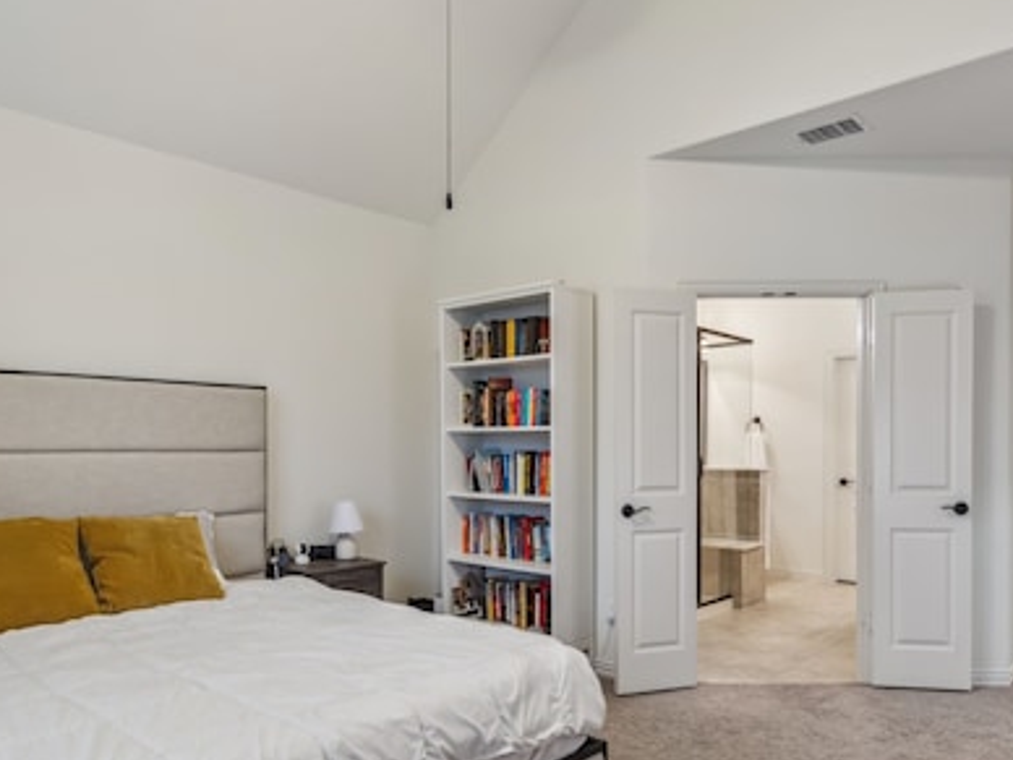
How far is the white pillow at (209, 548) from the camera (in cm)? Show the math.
Edges: (183, 511), (227, 588)
Actual size ~ 43.0 cm
Apparent size = sqrt((227 - 183)**2 + (588 - 511)**2) = 89 px
Focal length ~ 810 px
Depth = focal length * actual size / apparent size = 810 * 43.0 / 89 = 391.3 cm
